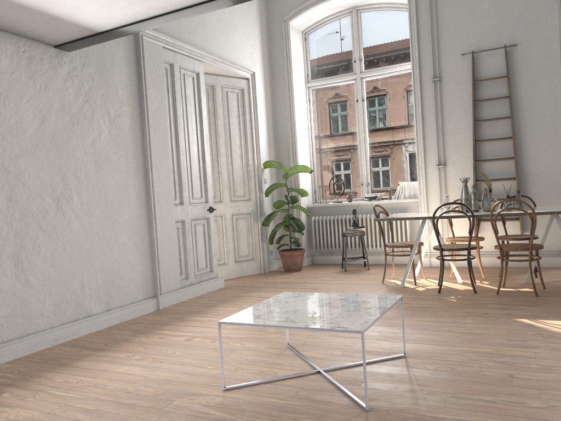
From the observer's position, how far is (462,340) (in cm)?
337

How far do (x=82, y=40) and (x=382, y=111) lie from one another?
4661 mm

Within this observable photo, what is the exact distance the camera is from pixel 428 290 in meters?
5.12

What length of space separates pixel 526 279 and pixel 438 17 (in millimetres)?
3588

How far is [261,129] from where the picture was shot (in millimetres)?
7231

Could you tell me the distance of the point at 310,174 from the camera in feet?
25.9

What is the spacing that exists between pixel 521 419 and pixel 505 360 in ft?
2.56

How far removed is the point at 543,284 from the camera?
15.8ft

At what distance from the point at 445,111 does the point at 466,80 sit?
0.46 m

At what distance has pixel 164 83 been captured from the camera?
5320 mm

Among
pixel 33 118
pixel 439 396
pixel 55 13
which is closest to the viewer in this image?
pixel 439 396

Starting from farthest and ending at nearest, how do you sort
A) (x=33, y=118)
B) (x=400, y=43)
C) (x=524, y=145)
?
(x=400, y=43), (x=524, y=145), (x=33, y=118)

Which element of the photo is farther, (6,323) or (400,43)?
(400,43)

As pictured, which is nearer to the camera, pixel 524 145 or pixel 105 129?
pixel 105 129

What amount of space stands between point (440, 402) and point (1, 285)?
3.11m

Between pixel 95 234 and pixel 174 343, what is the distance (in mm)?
1338

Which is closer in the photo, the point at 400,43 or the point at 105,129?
the point at 105,129

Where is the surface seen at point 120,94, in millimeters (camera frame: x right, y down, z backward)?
(-1558, -1167, -4724)

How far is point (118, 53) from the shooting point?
15.5 ft

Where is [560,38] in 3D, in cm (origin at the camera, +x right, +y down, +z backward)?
(335, -211, -581)

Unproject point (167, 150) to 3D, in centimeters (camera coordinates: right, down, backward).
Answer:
(-124, -70, -531)

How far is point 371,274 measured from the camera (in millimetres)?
6365

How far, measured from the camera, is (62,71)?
13.6ft
